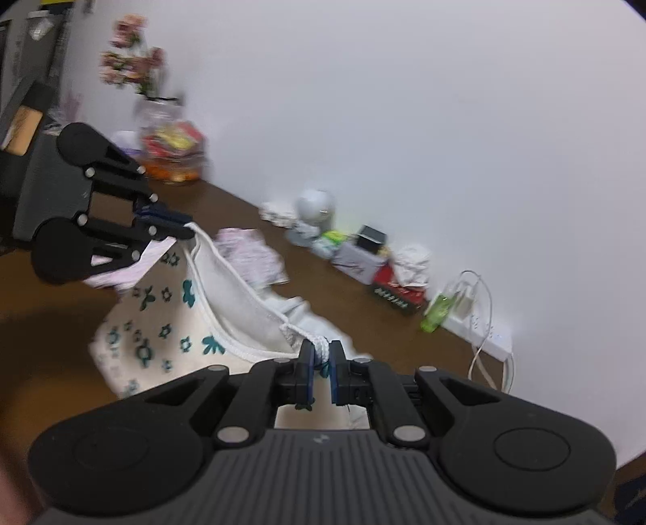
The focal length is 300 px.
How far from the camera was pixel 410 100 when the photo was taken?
50.9cm

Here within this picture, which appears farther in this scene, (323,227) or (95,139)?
(323,227)

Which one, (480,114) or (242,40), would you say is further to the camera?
(242,40)

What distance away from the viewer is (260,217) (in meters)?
0.771

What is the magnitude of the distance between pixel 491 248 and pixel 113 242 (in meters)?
0.603

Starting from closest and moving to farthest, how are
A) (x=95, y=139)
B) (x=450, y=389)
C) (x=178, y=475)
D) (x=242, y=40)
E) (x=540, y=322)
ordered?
(x=178, y=475), (x=450, y=389), (x=95, y=139), (x=540, y=322), (x=242, y=40)

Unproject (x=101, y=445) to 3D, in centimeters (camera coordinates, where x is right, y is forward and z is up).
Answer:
(-4.6, 4.1, -3.5)

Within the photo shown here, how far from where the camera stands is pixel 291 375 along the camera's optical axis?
99 mm

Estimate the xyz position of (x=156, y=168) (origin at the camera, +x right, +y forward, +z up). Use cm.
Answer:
(-51.8, 77.8, 33.0)

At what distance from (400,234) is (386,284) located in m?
0.119

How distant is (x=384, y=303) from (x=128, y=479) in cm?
59.7

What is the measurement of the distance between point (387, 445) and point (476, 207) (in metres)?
0.574

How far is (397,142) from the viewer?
0.561 metres

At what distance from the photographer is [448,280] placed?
0.605 metres

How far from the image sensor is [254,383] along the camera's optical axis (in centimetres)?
8.1

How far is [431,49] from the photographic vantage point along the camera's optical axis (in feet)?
1.432

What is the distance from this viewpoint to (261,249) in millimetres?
585

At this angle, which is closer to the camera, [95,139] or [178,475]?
[178,475]

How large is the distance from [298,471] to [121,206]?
2.679 ft

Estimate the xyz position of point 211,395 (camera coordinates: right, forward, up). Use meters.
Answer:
(-0.030, 0.071, -0.032)

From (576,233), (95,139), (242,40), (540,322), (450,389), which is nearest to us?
(450,389)

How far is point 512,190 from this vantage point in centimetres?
47.1

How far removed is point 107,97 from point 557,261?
206.3cm
